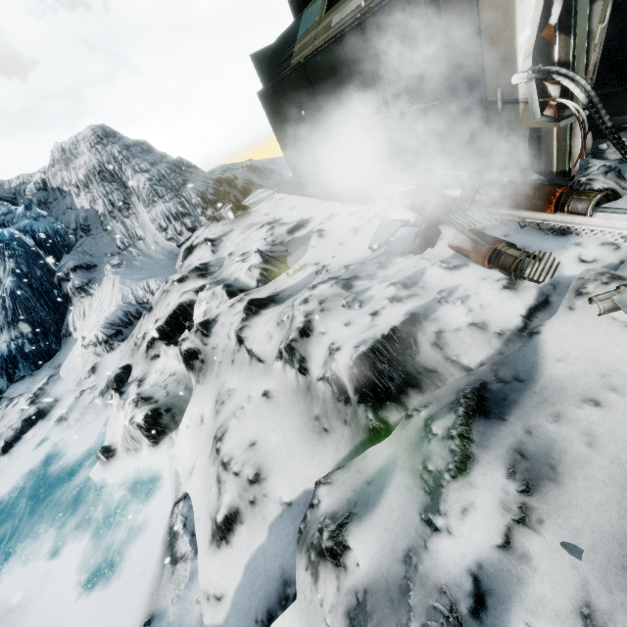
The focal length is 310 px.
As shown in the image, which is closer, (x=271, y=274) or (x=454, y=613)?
(x=454, y=613)

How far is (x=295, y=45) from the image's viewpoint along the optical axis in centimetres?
790

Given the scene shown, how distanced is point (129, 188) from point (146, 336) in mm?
8332

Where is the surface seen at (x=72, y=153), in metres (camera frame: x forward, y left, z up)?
(12.91, 9.95, 6.60)

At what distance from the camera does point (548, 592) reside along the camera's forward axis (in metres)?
1.61

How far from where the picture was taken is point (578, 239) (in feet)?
11.0

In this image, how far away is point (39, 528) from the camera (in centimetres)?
509

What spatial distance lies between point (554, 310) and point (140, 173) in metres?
14.4

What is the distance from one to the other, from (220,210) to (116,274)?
14.3 ft

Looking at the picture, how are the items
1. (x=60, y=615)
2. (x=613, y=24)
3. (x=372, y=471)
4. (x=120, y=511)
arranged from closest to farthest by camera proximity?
(x=372, y=471) → (x=60, y=615) → (x=120, y=511) → (x=613, y=24)

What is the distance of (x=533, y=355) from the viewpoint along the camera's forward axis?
2.81 meters

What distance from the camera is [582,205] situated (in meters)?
3.25

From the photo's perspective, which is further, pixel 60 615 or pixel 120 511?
pixel 120 511

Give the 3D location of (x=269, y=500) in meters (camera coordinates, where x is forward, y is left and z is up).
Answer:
(3.16, 0.44, -1.88)

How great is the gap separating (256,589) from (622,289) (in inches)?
159

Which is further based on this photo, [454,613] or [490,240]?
[490,240]

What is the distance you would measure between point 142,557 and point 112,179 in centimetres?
1330

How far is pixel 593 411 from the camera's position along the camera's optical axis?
7.30 ft

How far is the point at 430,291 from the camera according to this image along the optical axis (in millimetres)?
3570

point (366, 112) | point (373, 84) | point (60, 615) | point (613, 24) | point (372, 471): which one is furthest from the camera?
point (613, 24)

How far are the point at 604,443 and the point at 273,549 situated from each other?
2782mm

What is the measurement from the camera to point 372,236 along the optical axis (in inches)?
220

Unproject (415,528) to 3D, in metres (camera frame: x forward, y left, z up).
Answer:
(2.12, -0.69, -1.45)
